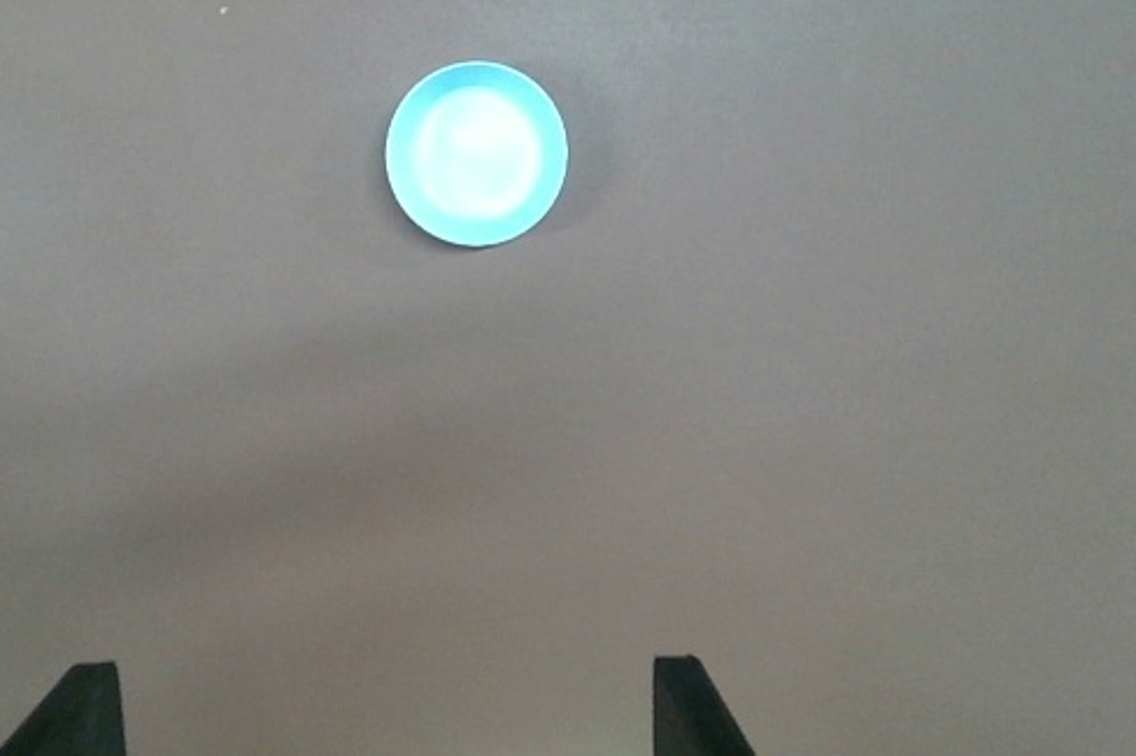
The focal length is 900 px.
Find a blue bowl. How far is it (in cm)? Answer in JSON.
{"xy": [476, 143], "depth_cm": 62.6}
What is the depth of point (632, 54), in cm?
61.4
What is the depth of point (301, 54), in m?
0.623
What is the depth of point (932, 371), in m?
0.651
